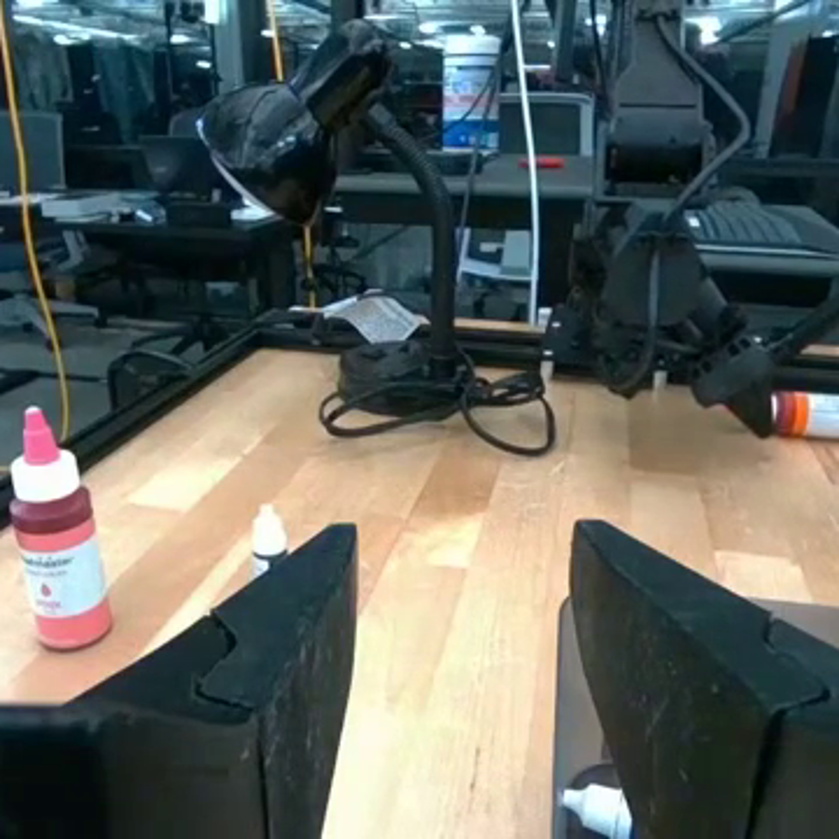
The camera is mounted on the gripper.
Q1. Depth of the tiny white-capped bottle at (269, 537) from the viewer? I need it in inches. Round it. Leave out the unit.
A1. 16

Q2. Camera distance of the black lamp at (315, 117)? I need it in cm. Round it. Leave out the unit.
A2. 61

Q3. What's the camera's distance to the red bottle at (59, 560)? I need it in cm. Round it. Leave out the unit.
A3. 35

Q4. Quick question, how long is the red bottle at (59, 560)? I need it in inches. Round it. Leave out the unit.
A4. 5

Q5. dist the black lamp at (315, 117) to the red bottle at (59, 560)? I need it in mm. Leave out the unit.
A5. 416

